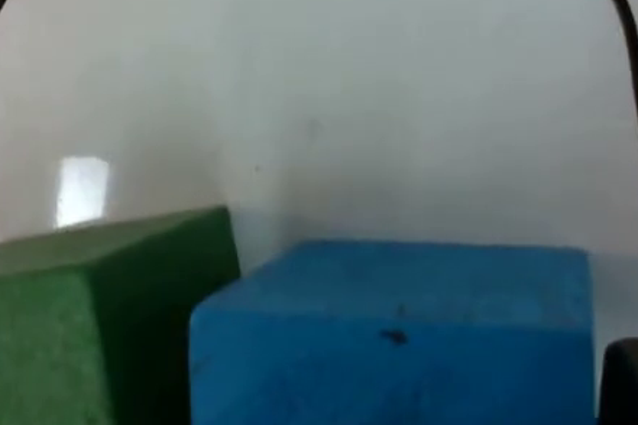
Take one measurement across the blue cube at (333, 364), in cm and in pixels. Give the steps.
True size ≈ 5.0 cm
Opposite edges: (190, 364), (592, 364)
Size in the image = 592 - 190 = 402 px
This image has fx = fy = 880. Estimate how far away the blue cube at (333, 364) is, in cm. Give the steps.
Distance = focal length · true size / size in the image = 880 · 5.0 / 402 = 10.9 cm
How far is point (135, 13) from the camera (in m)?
0.172
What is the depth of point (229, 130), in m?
0.168
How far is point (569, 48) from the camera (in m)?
0.151
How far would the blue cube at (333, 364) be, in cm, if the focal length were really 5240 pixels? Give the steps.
Distance = focal length · true size / size in the image = 5240 · 5.0 / 402 = 65.2 cm
